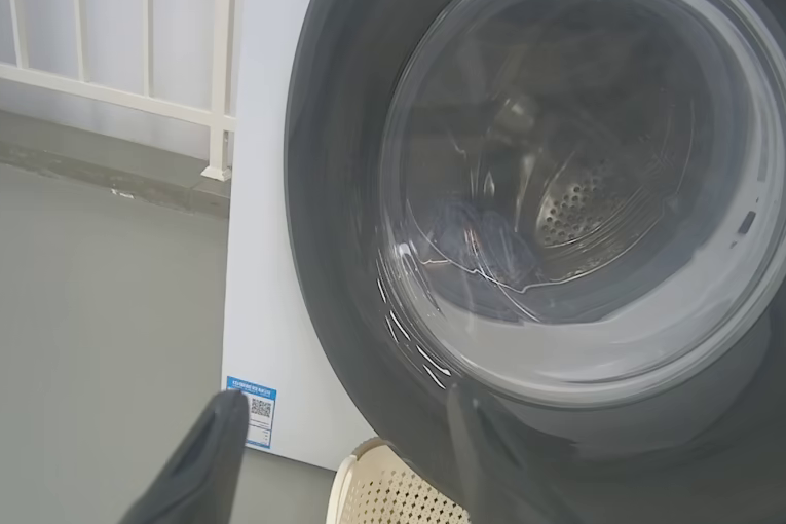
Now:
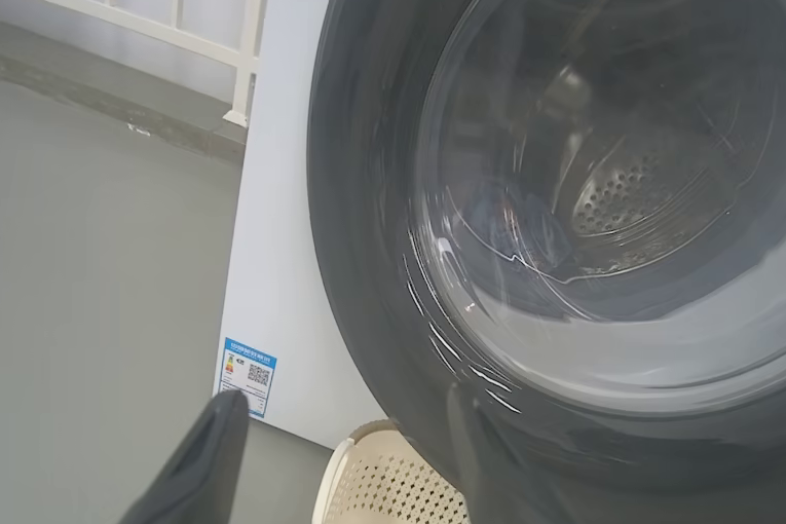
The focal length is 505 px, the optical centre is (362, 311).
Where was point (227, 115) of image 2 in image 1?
[205, 171]
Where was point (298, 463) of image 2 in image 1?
[304, 486]
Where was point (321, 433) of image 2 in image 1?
[323, 457]
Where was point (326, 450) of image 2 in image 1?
[329, 472]
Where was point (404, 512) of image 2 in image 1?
[411, 522]
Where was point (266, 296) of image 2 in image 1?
[260, 332]
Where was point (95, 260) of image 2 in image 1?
[93, 320]
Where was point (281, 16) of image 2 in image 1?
[248, 86]
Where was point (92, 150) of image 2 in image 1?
[80, 217]
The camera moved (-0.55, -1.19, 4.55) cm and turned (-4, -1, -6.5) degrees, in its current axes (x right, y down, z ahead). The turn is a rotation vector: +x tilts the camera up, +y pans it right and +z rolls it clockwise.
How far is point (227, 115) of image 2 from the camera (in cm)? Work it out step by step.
In image 1: (205, 171)
Lens distortion: small
Corrected for the turn = (205, 171) rotated by (4, 1, 6.5) degrees = (230, 116)
Parallax in x = 230 − 227 = 3 px, too small to triangulate
Estimated depth ≈ 117.1 cm
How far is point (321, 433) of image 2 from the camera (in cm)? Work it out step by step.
In image 1: (323, 457)
Lens distortion: small
Corrected for the turn = (323, 457) rotated by (4, 1, 6.5) degrees = (318, 415)
Parallax in y = 415 − 433 = -18 px
Pixels from centre = 415 − 311 = 104 px
Depth = (focal length × move down − pixels from centre × move ahead) ÷ parallax = (505 × (-1.19) − 104 × 4.55) ÷ (-18) = (-600.95 − 473.2) ÷ (-18) = -1074.15 ÷ (-18) = 59.7 cm
